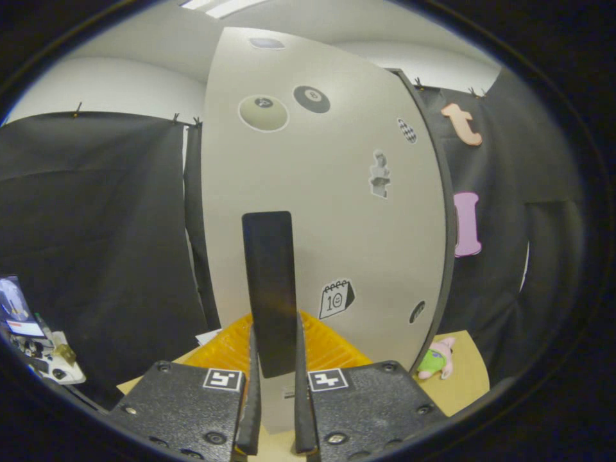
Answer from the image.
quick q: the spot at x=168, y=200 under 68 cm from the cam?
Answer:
no
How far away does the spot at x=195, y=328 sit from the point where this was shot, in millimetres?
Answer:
Roughly 979 mm from the viewpoint.
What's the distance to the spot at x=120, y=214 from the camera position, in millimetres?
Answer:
About 704 mm from the camera.
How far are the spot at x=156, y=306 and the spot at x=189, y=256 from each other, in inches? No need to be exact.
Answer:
roughly 15 in
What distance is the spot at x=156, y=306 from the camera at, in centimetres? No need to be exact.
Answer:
The depth is 81 cm.
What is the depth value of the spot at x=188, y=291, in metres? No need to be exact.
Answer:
Approximately 1.00 m.
